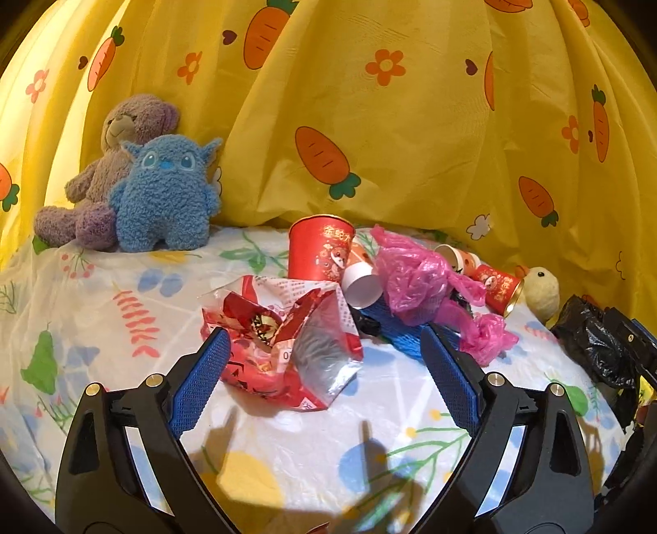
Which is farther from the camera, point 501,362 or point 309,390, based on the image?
point 501,362

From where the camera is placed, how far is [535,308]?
41.5 cm

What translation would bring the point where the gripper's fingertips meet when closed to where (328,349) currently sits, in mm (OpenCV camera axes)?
(3, 34, 59)

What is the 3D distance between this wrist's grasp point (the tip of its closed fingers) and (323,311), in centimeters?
5.1

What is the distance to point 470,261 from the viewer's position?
37.3 cm

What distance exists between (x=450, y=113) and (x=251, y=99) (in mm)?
333

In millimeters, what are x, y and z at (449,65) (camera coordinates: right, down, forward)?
(215, -340, 292)

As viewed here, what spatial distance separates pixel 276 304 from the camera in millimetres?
189

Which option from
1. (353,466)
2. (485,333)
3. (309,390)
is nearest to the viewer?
(353,466)

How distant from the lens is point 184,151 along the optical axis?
335 millimetres

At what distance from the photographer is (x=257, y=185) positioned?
1.263 feet

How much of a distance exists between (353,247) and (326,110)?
0.949 ft

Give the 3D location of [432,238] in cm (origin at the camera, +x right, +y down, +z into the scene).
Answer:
(24.0, -5.4, 52.3)

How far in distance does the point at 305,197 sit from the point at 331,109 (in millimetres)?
182

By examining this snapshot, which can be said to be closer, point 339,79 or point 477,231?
point 339,79

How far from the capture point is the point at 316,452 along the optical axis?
0.139 meters

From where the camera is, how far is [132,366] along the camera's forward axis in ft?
0.522

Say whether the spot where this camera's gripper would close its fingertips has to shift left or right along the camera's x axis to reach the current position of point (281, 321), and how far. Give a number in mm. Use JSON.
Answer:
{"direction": "left", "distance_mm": 31}

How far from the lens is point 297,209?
0.436 m

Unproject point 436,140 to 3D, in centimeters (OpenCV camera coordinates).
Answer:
(19.6, -21.5, 37.3)

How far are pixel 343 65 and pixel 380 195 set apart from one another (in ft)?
0.910

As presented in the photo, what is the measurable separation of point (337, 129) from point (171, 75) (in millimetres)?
420

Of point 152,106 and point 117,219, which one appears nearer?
point 117,219

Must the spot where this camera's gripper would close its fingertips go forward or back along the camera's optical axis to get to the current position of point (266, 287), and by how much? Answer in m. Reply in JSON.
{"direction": "forward", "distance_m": 0.065}

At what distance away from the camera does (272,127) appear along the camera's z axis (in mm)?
339

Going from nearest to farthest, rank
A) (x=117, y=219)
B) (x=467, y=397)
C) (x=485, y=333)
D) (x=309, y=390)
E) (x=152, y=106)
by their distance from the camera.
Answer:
1. (x=467, y=397)
2. (x=309, y=390)
3. (x=485, y=333)
4. (x=117, y=219)
5. (x=152, y=106)

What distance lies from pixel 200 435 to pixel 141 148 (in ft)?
1.400
